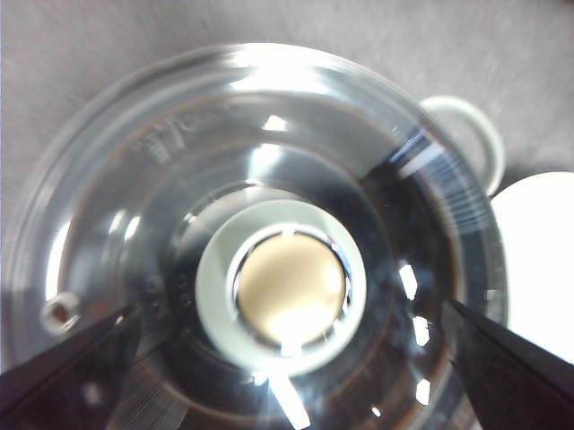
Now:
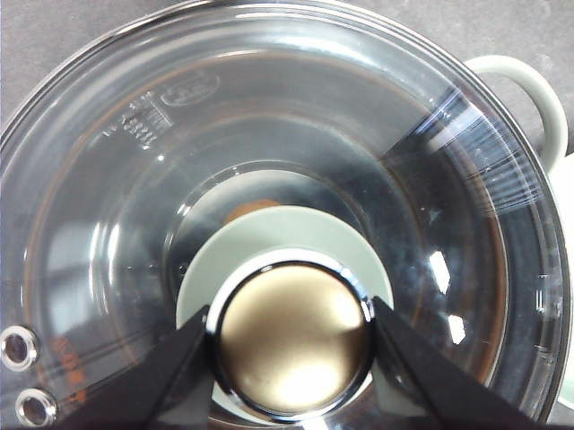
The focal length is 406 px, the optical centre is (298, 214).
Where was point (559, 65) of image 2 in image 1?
[506, 111]
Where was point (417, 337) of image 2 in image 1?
on the gripper
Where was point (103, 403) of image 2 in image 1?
on the gripper
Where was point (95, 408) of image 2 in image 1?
on the gripper
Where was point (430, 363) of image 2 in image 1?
on the gripper
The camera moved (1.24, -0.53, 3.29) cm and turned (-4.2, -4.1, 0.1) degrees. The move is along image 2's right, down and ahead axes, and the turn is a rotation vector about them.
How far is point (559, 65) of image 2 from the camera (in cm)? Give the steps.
In image 1: (506, 111)
Lens distortion: small
Without the rotation = (506, 111) rotated by (4.2, 4.1, -0.1) degrees = (549, 73)
Shift in x = 549 − 559 = -10 px
Pixels from centre = 549 − 298 = 251 px
Depth = (focal length × move right − pixels from centre × move ahead) / shift = (406 × 1.24 − 251 × 3.29) / (-10) = (503.44 − 825.79) / (-10) = -322.35 / (-10) = 32.2 cm
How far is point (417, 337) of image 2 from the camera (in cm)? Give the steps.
In image 1: it moves with the camera, so can't triangulate
Depth by eye ≈ 10.0 cm
